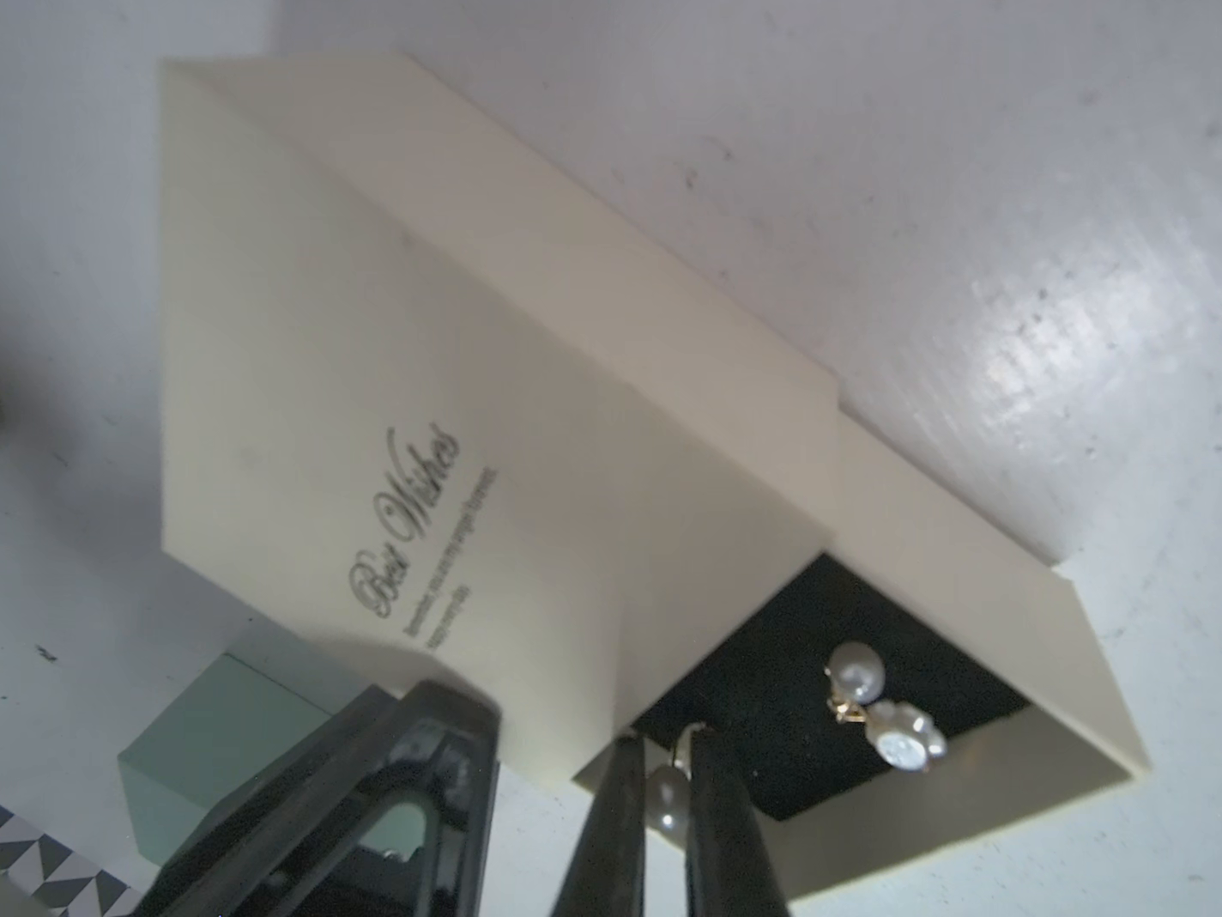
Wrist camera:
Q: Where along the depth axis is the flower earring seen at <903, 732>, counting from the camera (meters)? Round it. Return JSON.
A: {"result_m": 0.09}
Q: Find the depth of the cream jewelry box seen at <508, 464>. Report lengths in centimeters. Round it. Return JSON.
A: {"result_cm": 7}
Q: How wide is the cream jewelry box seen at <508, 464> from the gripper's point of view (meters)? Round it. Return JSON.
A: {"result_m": 0.07}
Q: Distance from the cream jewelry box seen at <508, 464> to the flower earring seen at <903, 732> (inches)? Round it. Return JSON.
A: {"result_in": 3}
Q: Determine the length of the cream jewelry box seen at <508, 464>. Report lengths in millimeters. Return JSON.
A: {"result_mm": 135}
